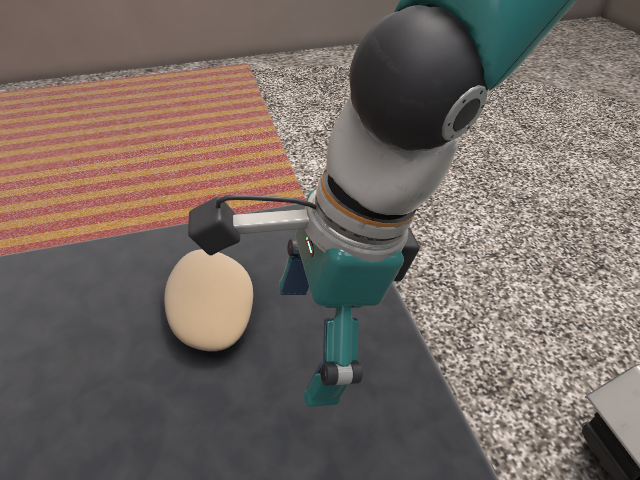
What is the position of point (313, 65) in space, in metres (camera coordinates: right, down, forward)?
(-0.021, -0.574, 1.605)

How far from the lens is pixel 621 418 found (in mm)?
557

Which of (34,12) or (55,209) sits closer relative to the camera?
(55,209)

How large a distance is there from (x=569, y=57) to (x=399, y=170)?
5.541ft

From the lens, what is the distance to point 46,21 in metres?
1.441

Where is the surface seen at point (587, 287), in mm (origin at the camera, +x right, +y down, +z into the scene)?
(476, 85, 868)

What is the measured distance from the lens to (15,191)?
1.083 metres

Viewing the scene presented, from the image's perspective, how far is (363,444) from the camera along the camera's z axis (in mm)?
609

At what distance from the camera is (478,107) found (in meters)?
0.245

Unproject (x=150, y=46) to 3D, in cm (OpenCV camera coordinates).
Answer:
(-54.3, -62.0, 156.3)

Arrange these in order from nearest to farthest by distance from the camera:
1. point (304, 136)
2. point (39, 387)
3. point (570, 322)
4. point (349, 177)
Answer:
point (349, 177) < point (39, 387) < point (570, 322) < point (304, 136)

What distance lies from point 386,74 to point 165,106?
1.277 metres

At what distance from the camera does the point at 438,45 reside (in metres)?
0.223

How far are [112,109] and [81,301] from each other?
0.770m

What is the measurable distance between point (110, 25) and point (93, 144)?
49.8 centimetres

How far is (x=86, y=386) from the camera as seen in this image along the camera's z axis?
26.48 inches

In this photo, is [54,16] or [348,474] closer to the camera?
[348,474]

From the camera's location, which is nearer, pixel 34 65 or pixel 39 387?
pixel 39 387

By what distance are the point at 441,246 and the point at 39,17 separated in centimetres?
133.9

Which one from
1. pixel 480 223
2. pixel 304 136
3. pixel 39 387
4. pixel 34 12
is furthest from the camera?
pixel 34 12

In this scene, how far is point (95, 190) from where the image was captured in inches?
42.66

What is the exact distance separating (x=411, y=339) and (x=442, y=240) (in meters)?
0.298

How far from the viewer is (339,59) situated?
164.0cm
